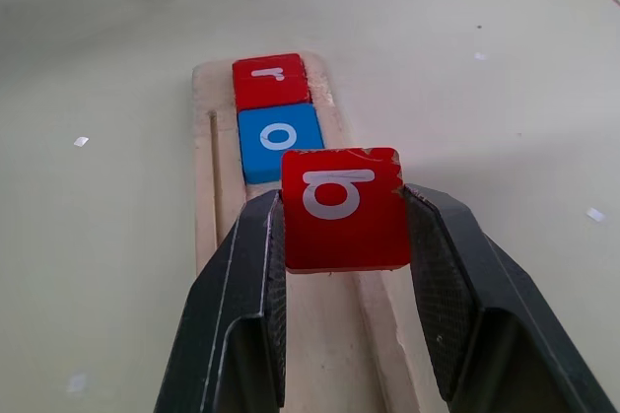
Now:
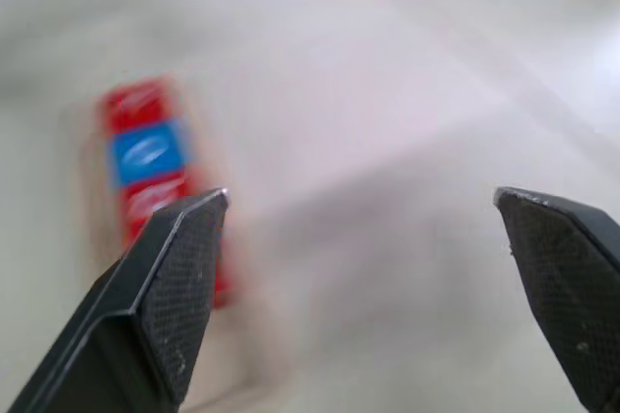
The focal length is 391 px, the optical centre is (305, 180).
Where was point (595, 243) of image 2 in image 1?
on the gripper
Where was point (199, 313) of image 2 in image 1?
on the gripper
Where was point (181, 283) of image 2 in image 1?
on the gripper
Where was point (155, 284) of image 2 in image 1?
on the gripper
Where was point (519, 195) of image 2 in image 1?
on the gripper
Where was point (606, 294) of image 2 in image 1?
on the gripper
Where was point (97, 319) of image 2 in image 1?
on the gripper
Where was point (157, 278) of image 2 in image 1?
on the gripper
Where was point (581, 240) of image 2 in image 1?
on the gripper
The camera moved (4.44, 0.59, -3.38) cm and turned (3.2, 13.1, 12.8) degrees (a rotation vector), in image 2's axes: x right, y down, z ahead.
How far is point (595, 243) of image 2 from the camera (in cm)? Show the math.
Same point in image 1: it moves with the camera, so can't triangulate
Depth ~ 6.7 cm
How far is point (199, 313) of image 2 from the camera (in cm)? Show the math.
Same point in image 1: it moves with the camera, so can't triangulate
Depth ~ 8.1 cm
